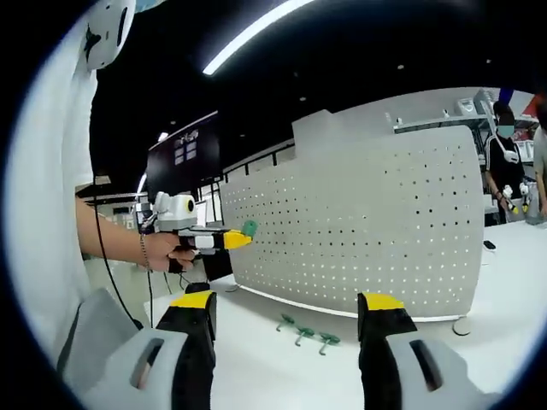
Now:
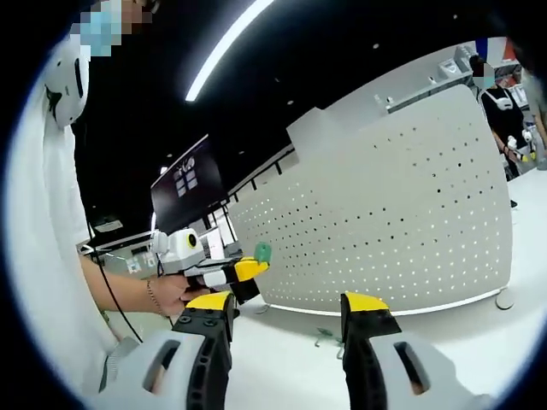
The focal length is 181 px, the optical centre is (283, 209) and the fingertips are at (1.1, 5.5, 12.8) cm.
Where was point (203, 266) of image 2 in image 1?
[195, 230]
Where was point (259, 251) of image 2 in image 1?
[246, 227]
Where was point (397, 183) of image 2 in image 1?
[381, 196]
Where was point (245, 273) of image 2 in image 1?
[231, 243]
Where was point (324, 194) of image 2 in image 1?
[313, 191]
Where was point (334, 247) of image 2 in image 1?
[312, 241]
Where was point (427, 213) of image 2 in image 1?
[403, 229]
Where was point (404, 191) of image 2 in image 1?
[386, 205]
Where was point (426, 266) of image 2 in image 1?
[393, 277]
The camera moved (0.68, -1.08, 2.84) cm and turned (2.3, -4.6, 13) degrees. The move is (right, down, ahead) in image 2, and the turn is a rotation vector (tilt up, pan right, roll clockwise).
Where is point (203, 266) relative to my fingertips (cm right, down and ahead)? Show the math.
Same point in image 1: (195, 230)
Lens distortion: too large to triangulate
Estimated depth ≈ 27.2 cm
Right of the camera ≈ -13.4 cm
Down from the camera ≈ 9.6 cm
From the fingertips = (right, down, depth) - fingertips = (-13.4, 9.6, 27.2) - (1.1, 5.5, 12.8) = (-14.5, 4.1, 14.4) cm
Would closing now pinch that exact spot? no
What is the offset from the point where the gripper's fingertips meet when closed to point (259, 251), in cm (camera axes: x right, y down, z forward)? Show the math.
Same point in image 1: (246, 227)
Lens distortion: too large to triangulate
Estimated depth ≈ 26.5 cm
Right of the camera ≈ -3.6 cm
Down from the camera ≈ 6.3 cm
From the fingertips = (right, down, depth) - fingertips = (-3.6, 6.3, 26.5) - (1.1, 5.5, 12.8) = (-4.7, 0.8, 13.7) cm
Would closing now pinch that exact spot? no
